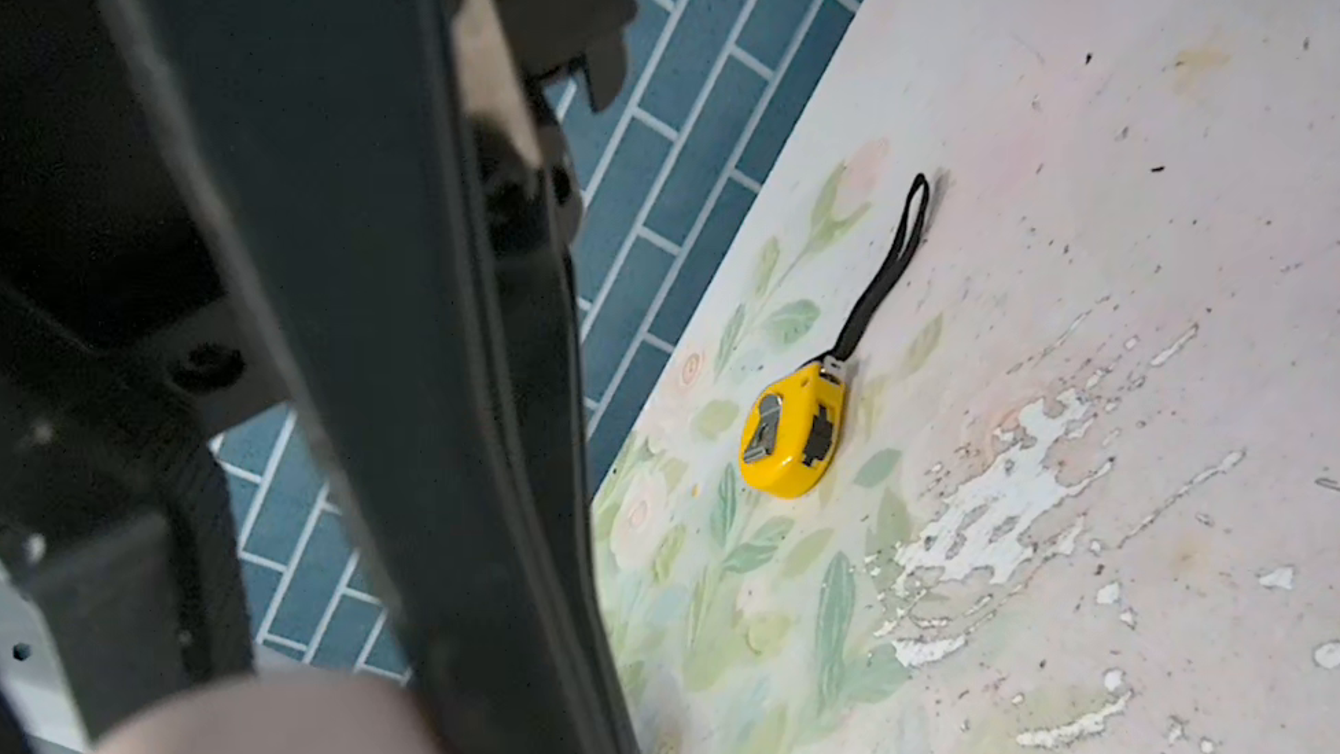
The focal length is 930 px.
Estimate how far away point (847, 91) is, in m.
0.547
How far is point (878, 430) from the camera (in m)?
0.417
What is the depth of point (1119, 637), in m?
0.280
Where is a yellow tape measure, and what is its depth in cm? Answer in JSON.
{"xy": [790, 438], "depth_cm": 44.0}
